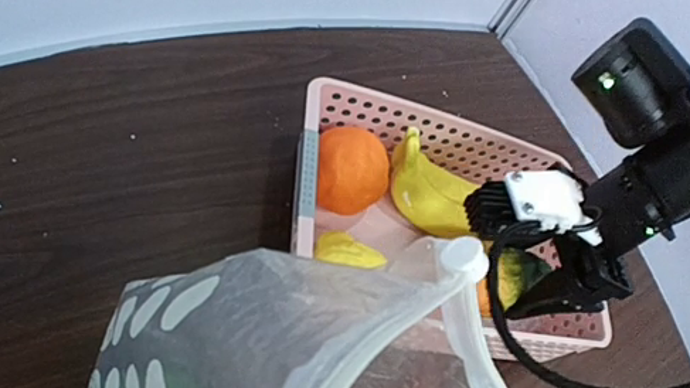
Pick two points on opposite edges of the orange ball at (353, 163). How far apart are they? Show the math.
True size: about 7.2 cm
Edge pixels: (353, 128), (353, 214)
Size in pixels = 214 - 128 = 86 px
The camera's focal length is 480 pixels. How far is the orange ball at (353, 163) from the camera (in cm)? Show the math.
Depth = focal length * true size / size in pixels = 480 * 7.2 / 86 = 40.2 cm
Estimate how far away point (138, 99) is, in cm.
43.5
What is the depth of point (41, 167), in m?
0.377
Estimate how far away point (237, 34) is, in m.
0.513
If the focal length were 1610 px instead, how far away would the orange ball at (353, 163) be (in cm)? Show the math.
Depth = focal length * true size / size in pixels = 1610 * 7.2 / 86 = 134.8 cm
